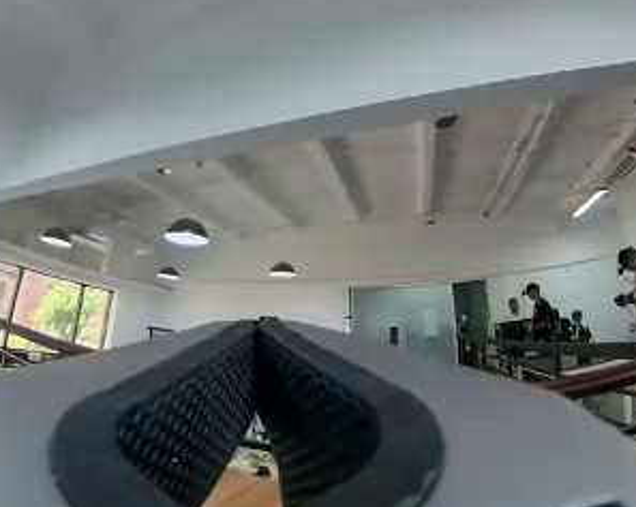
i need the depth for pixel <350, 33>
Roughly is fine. 5 feet.
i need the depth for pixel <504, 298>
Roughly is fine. 19 feet.
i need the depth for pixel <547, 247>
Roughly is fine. 19 feet.
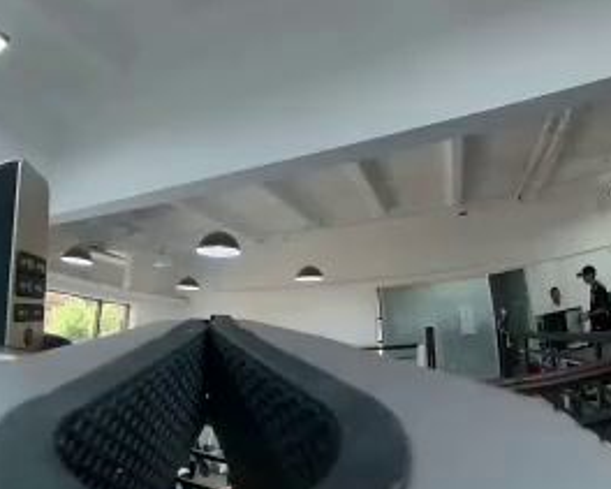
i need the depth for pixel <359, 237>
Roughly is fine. 23 feet.
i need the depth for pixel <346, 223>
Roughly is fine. 24 feet.
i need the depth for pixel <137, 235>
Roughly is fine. 20 feet.
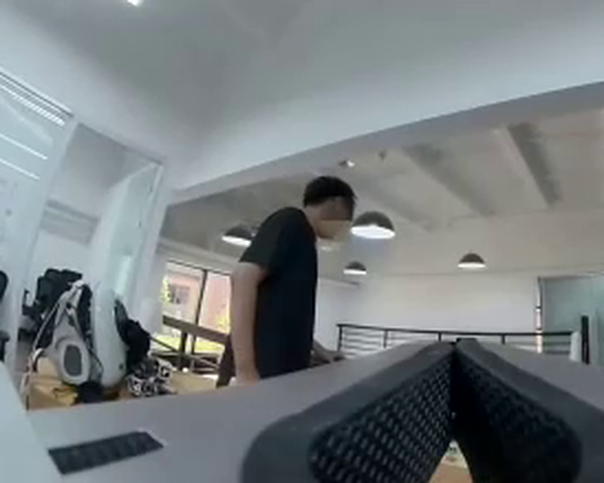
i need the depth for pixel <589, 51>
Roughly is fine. 3 feet.
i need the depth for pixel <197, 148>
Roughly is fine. 12 feet.
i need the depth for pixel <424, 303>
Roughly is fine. 21 feet.
